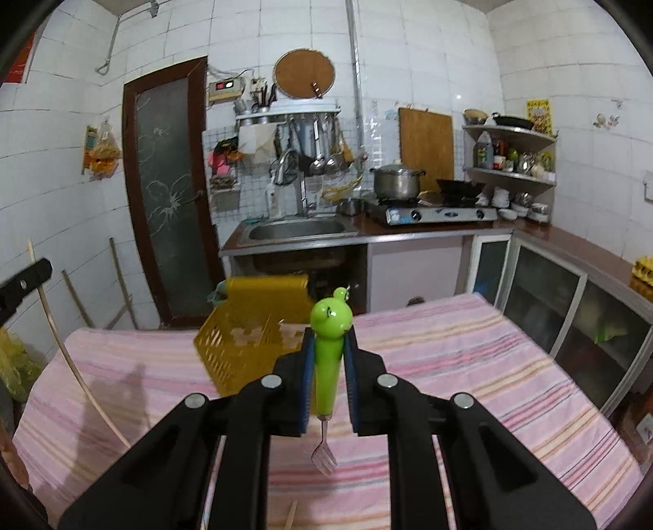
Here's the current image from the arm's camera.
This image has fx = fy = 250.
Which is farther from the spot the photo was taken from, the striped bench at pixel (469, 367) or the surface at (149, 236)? the surface at (149, 236)
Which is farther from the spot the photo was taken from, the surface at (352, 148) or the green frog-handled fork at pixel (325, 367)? the surface at (352, 148)
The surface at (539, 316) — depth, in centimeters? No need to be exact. about 104 cm
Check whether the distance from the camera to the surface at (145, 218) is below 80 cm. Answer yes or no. no
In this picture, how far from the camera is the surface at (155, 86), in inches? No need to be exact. about 40 in
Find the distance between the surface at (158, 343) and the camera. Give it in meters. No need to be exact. about 0.42 m
